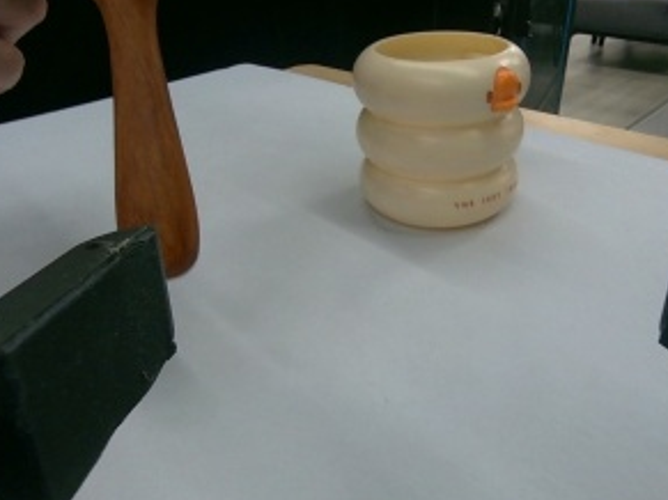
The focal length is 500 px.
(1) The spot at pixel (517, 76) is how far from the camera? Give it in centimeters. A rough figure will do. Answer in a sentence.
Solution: The distance between the lens and the spot at pixel (517, 76) is 26 centimeters.
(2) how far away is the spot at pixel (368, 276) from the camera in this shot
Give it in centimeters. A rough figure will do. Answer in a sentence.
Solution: From where the picture was taken, the spot at pixel (368, 276) is about 27 centimeters away.
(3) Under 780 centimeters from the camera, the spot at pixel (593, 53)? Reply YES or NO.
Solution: YES
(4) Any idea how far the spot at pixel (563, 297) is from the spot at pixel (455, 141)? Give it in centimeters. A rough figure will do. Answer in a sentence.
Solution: The straight-line distance between the spot at pixel (563, 297) and the spot at pixel (455, 141) is 10 centimeters.
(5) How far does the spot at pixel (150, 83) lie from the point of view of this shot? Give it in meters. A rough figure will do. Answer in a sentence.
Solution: The depth of the spot at pixel (150, 83) is 0.19 meters.
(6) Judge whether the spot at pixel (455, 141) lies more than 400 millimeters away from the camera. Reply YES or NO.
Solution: NO
